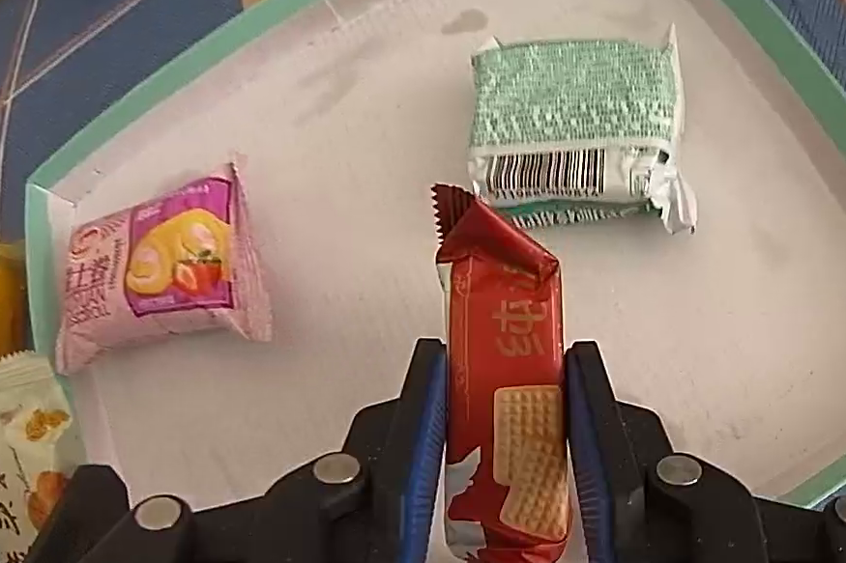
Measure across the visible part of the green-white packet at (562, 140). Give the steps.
True span: about 6.3 cm
Edge pixels: (468, 149), (683, 129)
Span in the image = sqrt((683 - 468)^2 + (149 - 129)^2) = 216 px
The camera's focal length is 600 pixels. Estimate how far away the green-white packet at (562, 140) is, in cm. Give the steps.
Depth = focal length * true span / span in the image = 600 * 6.3 / 216 = 17.5 cm
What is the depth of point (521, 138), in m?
0.171
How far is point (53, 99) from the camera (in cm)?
27.3
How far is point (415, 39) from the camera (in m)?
0.227
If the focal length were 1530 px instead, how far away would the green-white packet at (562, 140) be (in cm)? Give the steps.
Depth = focal length * true span / span in the image = 1530 * 6.3 / 216 = 44.6 cm
